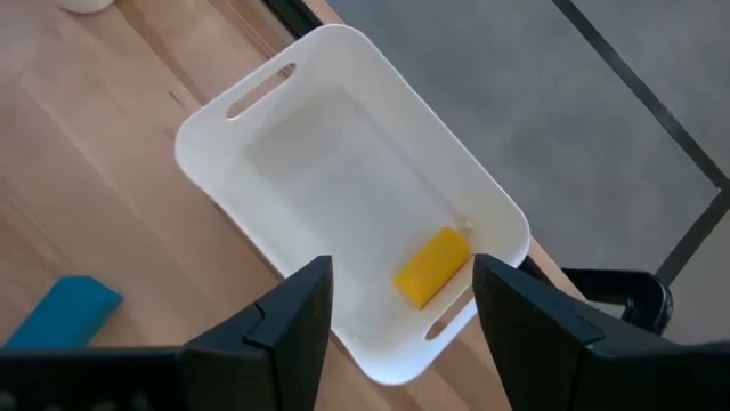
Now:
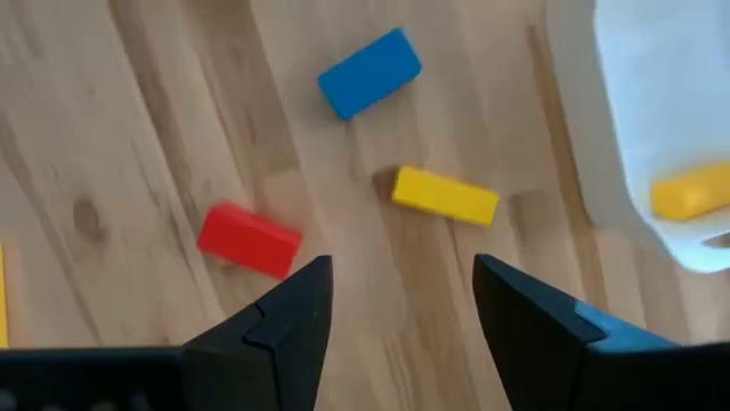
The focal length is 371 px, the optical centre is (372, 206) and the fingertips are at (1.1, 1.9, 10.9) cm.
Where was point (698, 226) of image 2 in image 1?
[427, 313]
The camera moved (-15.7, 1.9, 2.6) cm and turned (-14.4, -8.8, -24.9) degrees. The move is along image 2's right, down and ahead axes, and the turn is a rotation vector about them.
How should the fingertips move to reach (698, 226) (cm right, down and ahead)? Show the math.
Match in image 1: (427, 313)
Lens distortion: small
With the camera's turn undone = (427, 313) rotated by (14.4, 8.8, 24.9) degrees = (451, 246)
Shift in x = 451 - 698 = -247 px
Pixels from centre = 451 - 372 = 79 px
Depth = (focal length * move right - pixels from centre * move ahead) / shift = (371 * (-15.7) - 79 * 2.6) / (-247) = (-5824.7 - 205.4) / (-247) = -6030.1 / (-247) = 24.4 cm
Right of the camera: about 21.7 cm
Down from the camera: about 1.3 cm
Offset = (right, down, depth) - fingertips = (21.7, 1.3, 24.4) - (1.1, 1.9, 10.9) = (20.6, -0.6, 13.5) cm
Between the fingers? no
